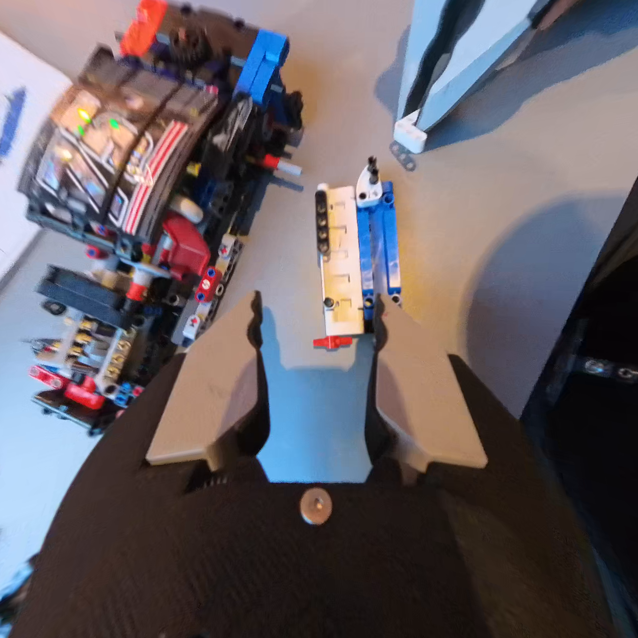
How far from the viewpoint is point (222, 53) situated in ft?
0.474

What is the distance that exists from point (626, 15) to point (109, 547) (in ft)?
1.171

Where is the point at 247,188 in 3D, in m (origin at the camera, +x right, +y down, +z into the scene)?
(-0.047, -0.086, 0.177)

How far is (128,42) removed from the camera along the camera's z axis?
5.85 inches

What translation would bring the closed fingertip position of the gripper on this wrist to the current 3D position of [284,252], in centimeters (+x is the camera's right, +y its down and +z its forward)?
(-2.3, -3.1, 3.2)

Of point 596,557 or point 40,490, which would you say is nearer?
point 40,490

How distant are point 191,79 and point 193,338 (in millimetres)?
139

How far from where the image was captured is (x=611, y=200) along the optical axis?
0.551 ft

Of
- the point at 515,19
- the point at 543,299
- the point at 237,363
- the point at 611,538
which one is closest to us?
the point at 237,363

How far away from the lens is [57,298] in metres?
0.138

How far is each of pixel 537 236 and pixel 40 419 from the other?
14.11 inches

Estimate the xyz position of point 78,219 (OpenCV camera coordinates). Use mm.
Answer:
(-109, -45, 122)

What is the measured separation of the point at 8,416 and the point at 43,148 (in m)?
0.188

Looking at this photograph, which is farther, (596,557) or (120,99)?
(596,557)

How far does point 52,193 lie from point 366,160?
173 millimetres

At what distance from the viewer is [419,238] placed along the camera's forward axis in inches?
6.96

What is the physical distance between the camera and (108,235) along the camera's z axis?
0.123 metres

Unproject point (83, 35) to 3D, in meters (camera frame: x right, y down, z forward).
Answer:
(-0.182, -0.219, 0.207)

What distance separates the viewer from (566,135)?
0.172 metres

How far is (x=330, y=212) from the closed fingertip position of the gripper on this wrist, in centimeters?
6.0

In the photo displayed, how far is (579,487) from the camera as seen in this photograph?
21.0 cm

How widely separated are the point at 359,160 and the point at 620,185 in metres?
0.164

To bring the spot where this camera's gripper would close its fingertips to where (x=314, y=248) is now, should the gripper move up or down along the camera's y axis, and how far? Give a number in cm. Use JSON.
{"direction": "up", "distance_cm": 3.3}

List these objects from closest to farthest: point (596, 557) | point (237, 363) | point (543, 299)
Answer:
point (237, 363) → point (543, 299) → point (596, 557)

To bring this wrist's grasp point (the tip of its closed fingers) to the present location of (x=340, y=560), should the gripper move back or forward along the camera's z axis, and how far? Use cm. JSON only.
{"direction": "back", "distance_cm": 10.9}

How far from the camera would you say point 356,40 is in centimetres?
18.8
